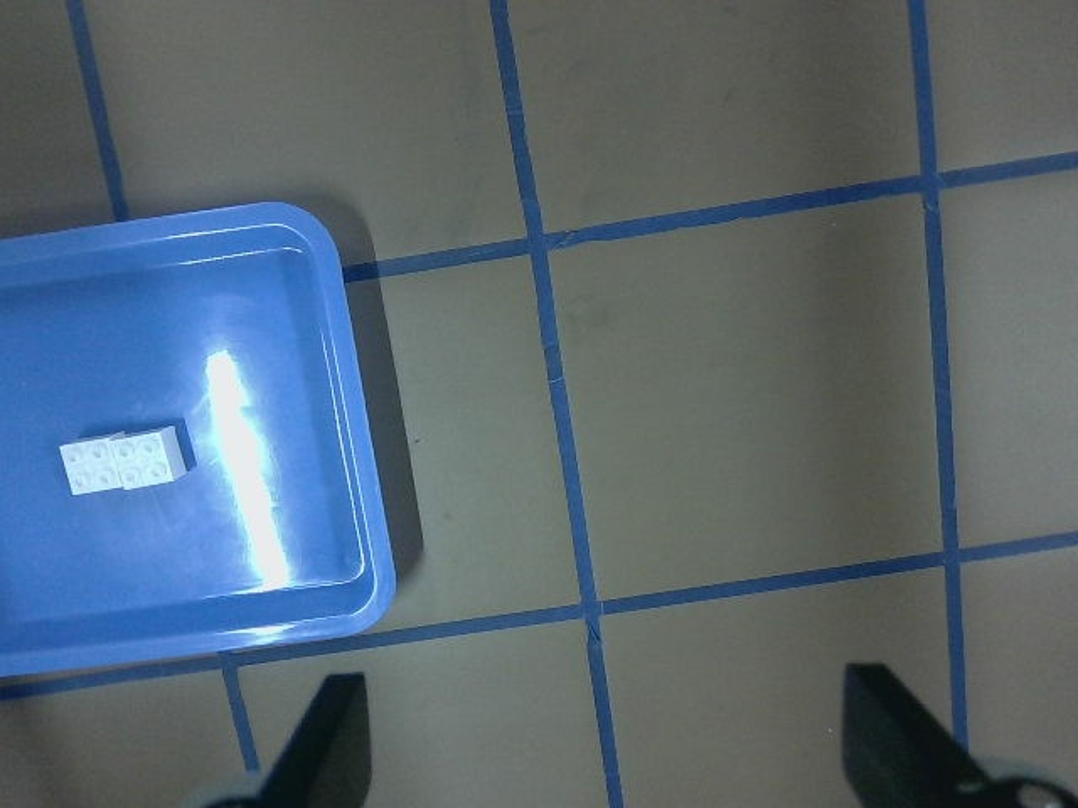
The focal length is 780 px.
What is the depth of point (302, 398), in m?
0.49
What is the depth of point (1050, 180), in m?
0.47
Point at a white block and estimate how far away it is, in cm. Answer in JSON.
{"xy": [147, 458], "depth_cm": 47.8}
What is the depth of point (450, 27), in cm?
45.2
